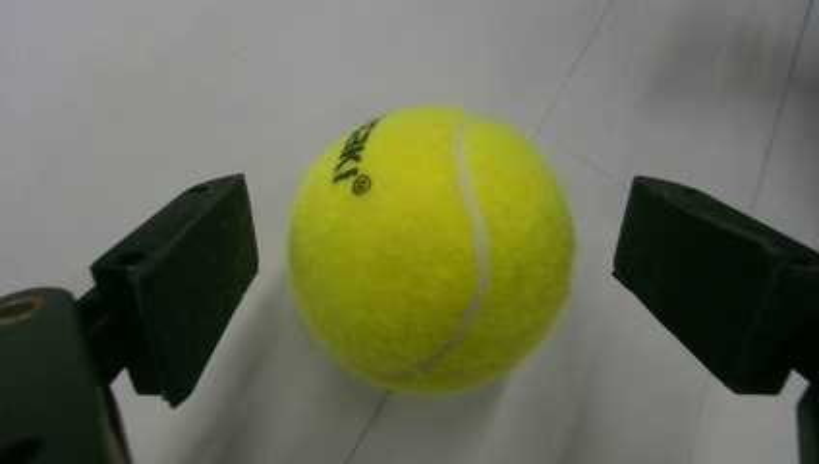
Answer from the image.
What gripper opening do I need for the tennis ball at (x=433, y=232)?
A: 2.3 inches
B: 4.0 inches
=> A
What distance separates the tennis ball at (x=433, y=232) from the camera?
A: 1.3 inches
B: 0.6 inches
C: 2.8 inches
=> C
